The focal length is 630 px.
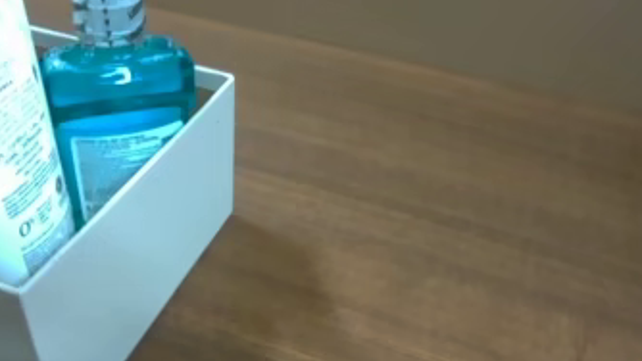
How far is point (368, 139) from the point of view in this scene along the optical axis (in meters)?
0.51

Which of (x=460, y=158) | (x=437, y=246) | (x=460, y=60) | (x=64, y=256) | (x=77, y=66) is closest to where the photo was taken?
(x=64, y=256)

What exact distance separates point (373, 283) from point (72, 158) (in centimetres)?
18.8

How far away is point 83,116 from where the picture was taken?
0.30m

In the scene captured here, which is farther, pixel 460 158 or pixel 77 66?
pixel 460 158

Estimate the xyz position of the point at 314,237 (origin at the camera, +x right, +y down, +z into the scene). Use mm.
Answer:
(-5, 38, 410)

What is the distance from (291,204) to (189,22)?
1.027 feet

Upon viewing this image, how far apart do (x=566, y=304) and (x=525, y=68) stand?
0.928 ft

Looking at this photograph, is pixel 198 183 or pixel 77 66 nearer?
pixel 77 66

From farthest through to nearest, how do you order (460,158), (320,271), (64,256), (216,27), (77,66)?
(216,27) → (460,158) → (320,271) → (77,66) → (64,256)

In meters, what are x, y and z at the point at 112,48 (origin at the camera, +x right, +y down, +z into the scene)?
(-0.096, -0.060, 0.285)

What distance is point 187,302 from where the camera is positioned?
0.35m

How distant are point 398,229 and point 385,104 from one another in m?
0.17

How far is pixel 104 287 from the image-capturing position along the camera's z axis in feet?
0.88

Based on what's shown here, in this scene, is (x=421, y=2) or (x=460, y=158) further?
(x=421, y=2)

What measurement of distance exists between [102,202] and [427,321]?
0.20m

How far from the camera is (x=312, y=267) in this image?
386mm

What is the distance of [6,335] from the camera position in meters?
0.23

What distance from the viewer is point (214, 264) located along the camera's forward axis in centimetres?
38.0

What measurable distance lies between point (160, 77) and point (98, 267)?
0.320 ft

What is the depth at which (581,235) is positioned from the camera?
1.447 feet

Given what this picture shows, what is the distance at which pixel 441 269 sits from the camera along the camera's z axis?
15.64 inches

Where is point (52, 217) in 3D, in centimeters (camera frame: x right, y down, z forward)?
(-10.9, 1.5, 24.7)
